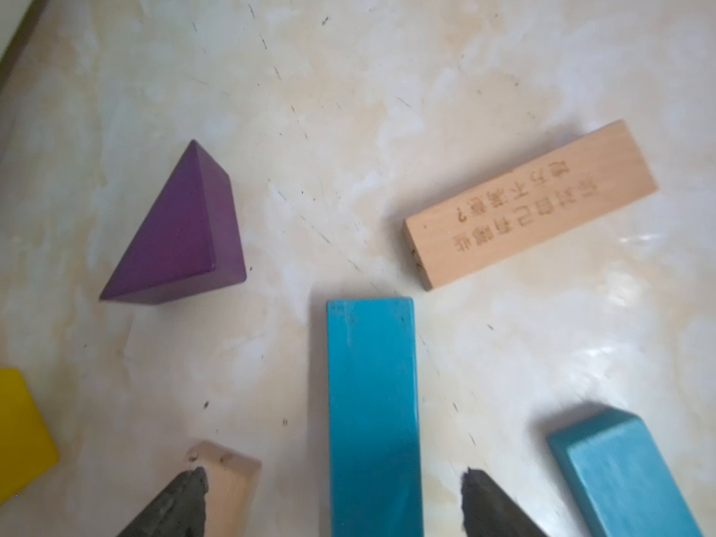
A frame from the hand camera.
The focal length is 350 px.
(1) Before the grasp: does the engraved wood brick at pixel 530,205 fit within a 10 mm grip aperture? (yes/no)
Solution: No.
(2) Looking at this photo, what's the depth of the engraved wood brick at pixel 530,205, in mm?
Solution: 109 mm.
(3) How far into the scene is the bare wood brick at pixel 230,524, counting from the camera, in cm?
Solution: 11.0 cm.
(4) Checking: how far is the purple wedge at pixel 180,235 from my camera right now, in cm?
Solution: 10.6 cm.
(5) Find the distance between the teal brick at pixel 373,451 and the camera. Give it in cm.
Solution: 10.6 cm.
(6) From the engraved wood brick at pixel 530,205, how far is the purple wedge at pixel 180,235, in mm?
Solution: 109 mm.
